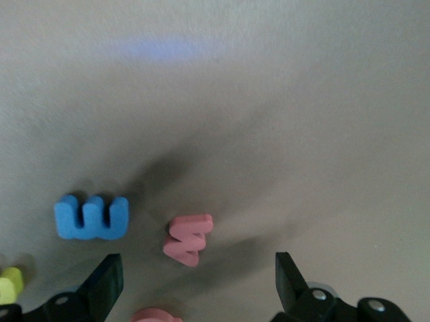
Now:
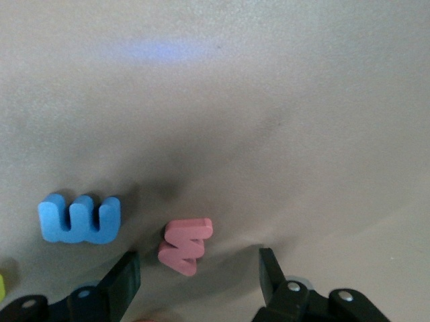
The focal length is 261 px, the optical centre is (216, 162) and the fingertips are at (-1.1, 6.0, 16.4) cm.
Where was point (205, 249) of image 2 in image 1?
[206, 241]
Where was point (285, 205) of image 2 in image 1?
[281, 198]
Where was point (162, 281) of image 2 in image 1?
[167, 272]
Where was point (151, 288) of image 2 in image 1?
[157, 278]
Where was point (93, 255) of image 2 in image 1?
[104, 250]
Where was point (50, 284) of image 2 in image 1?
[63, 277]
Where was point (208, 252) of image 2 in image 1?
[210, 243]
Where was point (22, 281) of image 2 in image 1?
[38, 275]
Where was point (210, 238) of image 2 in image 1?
[211, 231]
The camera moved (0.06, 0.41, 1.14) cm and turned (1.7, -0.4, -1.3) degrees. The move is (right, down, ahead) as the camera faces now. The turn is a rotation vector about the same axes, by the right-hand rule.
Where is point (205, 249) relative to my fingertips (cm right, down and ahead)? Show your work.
Match in image 1: (206, 241)
Lens distortion: small
Corrected for the turn = (206, 241) rotated by (-1.7, 0.4, 1.3) degrees = (206, 249)
Parallax in x = 206 − 205 = 1 px, too small to triangulate
Estimated depth ≈ 15.1 cm
Right of the camera = (x − centre x) × depth / focal length = (205 − 216) × 15.1 / 261 = -0.6 cm
Down from the camera = (y − centre y) × depth / focal length = (249 − 162) × 15.1 / 261 = 5.0 cm
From the fingertips = (right, down, depth) − fingertips = (-0.6, 5.0, 15.1) − (-1.1, 6.0, 16.4) = (0.5, -1.0, -1.3) cm
Is that point where the fingertips would close? maybe
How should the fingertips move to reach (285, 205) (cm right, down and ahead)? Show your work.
Match in image 1: (281, 198)
Lens distortion: small
Corrected for the turn = (281, 198) rotated by (-1.7, 0.4, 1.3) degrees = (282, 207)
Parallax in x = 282 − 285 = -3 px, too small to triangulate
Estimated depth ≈ 14.5 cm
Right of the camera = (x − centre x) × depth / focal length = (285 − 216) × 14.5 / 261 = 3.8 cm
Down from the camera = (y − centre y) × depth / focal length = (205 − 162) × 14.5 / 261 = 2.4 cm
From the fingertips = (right, down, depth) − fingertips = (3.8, 2.4, 14.5) − (-1.1, 6.0, 16.4) = (4.9, -3.6, -1.9) cm
Is that point where the fingertips would close? no
